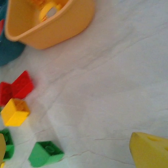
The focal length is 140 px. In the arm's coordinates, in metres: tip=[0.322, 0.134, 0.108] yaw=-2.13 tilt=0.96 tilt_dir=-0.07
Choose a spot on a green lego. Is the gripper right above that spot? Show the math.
Green lego: at (45, 153)
Spot straight below the gripper: (112, 139)
Gap right in the picture ≈ -0.078 m
Gap up in the picture ≈ -0.016 m
Picture right, in the arm's axes = (cos(yaw), sin(yaw)) = (cos(-2.13), sin(-2.13)) = (-0.531, -0.848)
Picture up, in the arm's axes = (-sin(yaw), cos(yaw)) = (0.848, -0.531)
Move = gap right * picture right + gap up * picture up = -0.078 * (-0.531, -0.848) + (-0.016) * (0.848, -0.531) = (0.028, 0.075) m
Goal = tip + move = (0.322, 0.134) + (0.028, 0.075) = (0.350, 0.209) m
Length of the move = sqrt(0.028^2 + 0.075^2) = 0.080 m
Lined up (within 0.02 m)? 0.080 >= 0.02, so no
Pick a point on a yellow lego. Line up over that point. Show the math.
Yellow lego: at (15, 112)
Spot straight below the gripper: (112, 139)
Gap right in the picture ≈ -0.147 m
Gap up in the picture ≈ 0.045 m
Picture right, in the arm's axes = (cos(yaw), sin(yaw)) = (cos(-2.13), sin(-2.13)) = (-0.531, -0.848)
Picture up, in the arm's axes = (-sin(yaw), cos(yaw)) = (0.848, -0.531)
Move = gap right * picture right + gap up * picture up = -0.147 * (-0.531, -0.848) + 0.045 * (0.848, -0.531) = (0.116, 0.101) m
Goal = tip + move = (0.322, 0.134) + (0.116, 0.101) = (0.438, 0.235) m
Length of the move = sqrt(0.116^2 + 0.101^2) = 0.154 m
Lined up already (within 0.02 m)? 0.154 >= 0.02, so no
